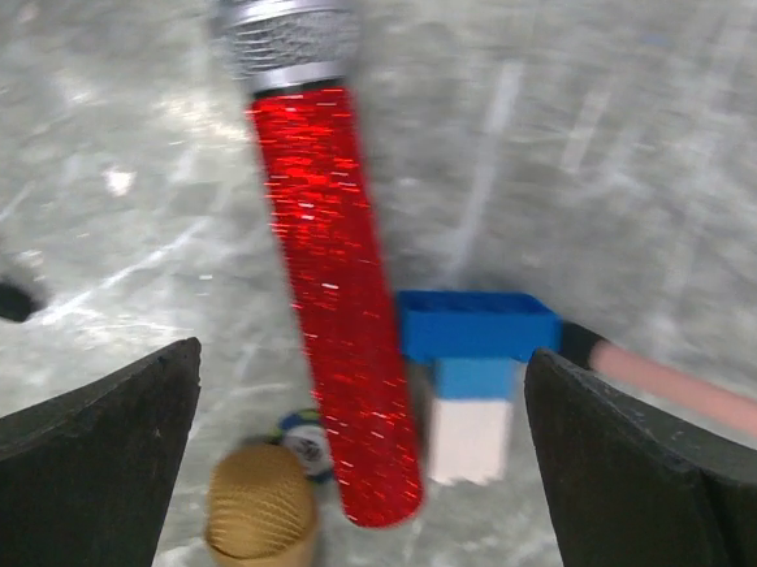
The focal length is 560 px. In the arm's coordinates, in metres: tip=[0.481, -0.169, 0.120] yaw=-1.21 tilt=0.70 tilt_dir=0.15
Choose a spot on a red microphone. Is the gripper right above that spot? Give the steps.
Red microphone: pixel (284, 22)
Spot straight below the gripper: (339, 297)
Offset right in the image ≈ -0.019 m
Offset up in the image ≈ 0.093 m
Image right, in the arm's axes = (cos(yaw), sin(yaw)) = (cos(-1.21), sin(-1.21)) = (0.353, -0.936)
Image up, in the arm's axes = (-sin(yaw), cos(yaw)) = (0.936, 0.353)
Move = offset right × image right + offset up × image up = -0.019 × (0.353, -0.936) + 0.093 × (0.936, 0.353) = (0.080, 0.051) m
New position = tip + move = (0.481, -0.169) + (0.080, 0.051) = (0.561, -0.118) m
Length of the move = √(0.080² + 0.051²) = 0.095 m
Lined up (within 0.02 m)? 0.095 ≥ 0.02, so no
